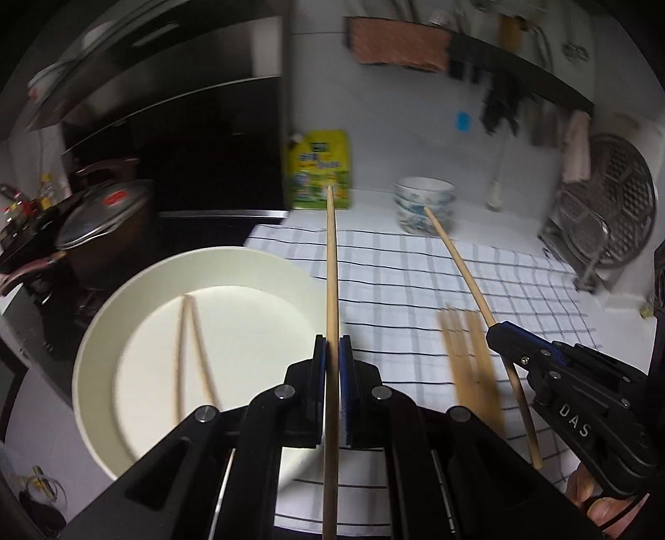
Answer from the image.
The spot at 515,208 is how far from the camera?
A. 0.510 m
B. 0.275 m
A
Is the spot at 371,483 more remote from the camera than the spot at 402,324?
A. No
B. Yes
A
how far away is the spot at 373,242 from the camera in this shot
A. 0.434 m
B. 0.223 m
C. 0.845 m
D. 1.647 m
A
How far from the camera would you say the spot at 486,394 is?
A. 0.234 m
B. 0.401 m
A
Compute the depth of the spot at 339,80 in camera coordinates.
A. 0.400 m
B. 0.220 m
A
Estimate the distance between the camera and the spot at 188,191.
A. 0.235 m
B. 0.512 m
B
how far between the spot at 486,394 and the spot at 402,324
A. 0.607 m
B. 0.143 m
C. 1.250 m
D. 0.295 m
B
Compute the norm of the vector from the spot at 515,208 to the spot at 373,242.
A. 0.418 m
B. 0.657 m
A
